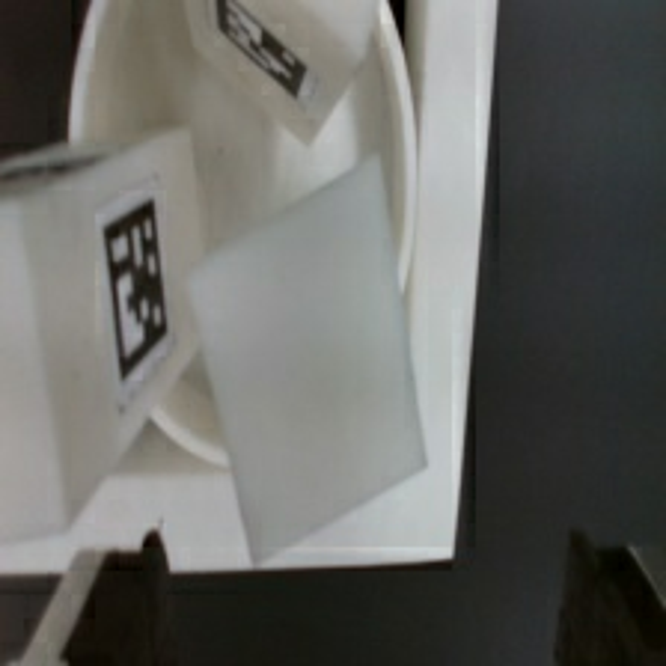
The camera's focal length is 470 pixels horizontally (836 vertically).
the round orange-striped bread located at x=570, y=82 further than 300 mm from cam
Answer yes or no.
There isn't a round orange-striped bread in this view.
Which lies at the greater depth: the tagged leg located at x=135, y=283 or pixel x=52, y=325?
The more distant is the tagged leg located at x=135, y=283.
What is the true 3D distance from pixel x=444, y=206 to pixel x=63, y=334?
The distance is about 102 mm.
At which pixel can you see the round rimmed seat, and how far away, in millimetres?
x=408, y=179, 141 mm
